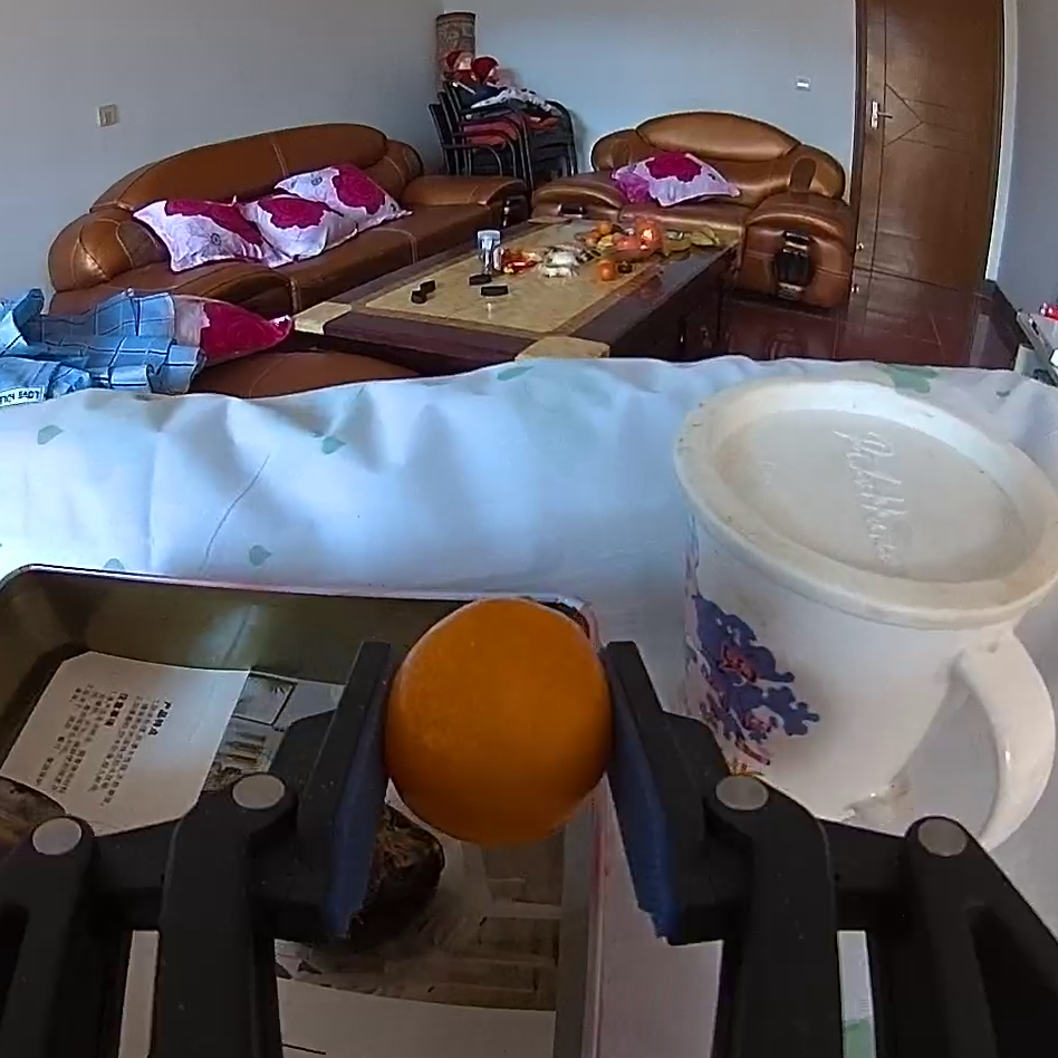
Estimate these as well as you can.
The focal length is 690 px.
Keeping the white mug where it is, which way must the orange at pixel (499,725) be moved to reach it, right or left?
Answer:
right
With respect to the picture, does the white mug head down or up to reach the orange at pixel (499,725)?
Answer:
down
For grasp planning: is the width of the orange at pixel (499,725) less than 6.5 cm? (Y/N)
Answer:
Y
